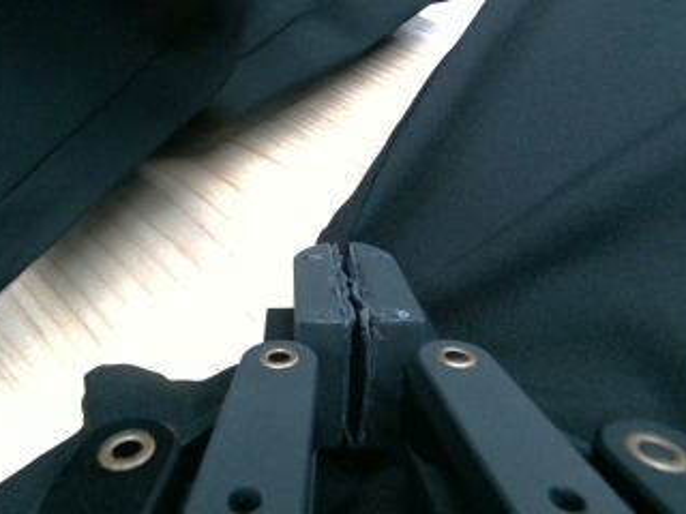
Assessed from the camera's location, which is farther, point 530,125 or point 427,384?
point 530,125

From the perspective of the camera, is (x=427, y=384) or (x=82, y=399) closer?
(x=427, y=384)

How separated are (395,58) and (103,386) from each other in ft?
0.475

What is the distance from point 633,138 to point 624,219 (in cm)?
3.6

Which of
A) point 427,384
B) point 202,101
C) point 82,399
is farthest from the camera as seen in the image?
point 202,101

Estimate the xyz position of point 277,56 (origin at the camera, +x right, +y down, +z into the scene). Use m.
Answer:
(-0.023, -0.070, 0.160)

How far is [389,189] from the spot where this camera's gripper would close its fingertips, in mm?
28

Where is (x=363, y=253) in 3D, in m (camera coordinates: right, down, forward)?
(0.004, -0.001, 0.088)

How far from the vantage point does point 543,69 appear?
0.541 feet

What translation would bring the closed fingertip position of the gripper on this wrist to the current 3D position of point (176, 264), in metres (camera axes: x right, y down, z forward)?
(-0.044, -0.004, 0.011)

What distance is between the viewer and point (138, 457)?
5.2 centimetres

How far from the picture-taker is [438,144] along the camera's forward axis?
0.447 ft

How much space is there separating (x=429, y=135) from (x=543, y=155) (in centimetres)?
3.1

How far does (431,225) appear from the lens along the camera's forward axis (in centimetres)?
11.4

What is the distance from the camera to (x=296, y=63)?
16.2cm

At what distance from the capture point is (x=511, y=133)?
0.462ft

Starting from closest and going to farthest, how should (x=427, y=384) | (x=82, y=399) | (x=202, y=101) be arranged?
1. (x=427, y=384)
2. (x=82, y=399)
3. (x=202, y=101)

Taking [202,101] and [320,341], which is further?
[202,101]

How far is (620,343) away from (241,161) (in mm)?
109

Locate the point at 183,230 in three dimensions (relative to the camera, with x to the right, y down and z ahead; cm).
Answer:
(-4.6, -0.8, 13.0)

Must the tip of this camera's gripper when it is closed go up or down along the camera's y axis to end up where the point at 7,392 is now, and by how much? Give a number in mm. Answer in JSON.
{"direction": "down", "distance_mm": 26}

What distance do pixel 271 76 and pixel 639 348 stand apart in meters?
0.130

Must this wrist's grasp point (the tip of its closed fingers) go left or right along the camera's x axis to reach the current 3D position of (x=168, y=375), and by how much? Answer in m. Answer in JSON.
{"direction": "left", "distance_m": 0.040}

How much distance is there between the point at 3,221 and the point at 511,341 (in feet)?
0.419

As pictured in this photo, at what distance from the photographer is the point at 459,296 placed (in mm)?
101

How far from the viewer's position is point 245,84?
15.4 centimetres

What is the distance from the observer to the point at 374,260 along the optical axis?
8.7cm
